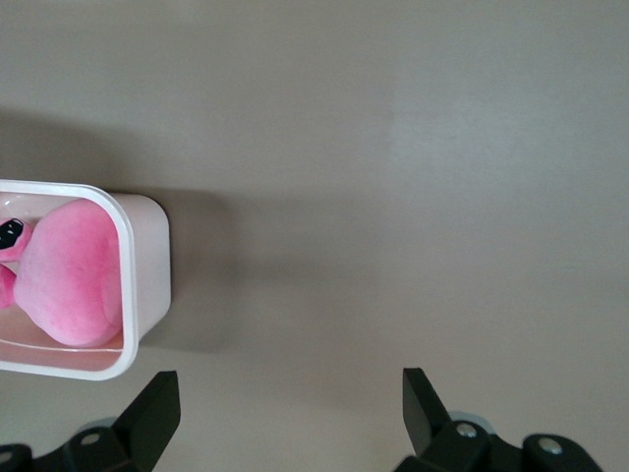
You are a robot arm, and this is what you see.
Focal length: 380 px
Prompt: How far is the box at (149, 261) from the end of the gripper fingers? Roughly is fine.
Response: Roughly 15in.

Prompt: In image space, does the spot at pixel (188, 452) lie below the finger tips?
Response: Yes.

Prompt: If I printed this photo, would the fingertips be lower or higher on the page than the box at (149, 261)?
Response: Lower.

